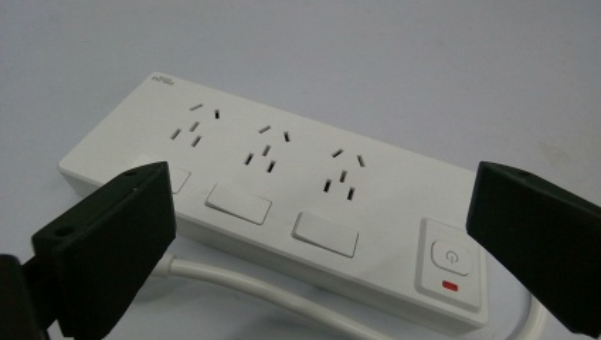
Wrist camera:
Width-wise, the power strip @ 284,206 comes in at 3.4 inches.
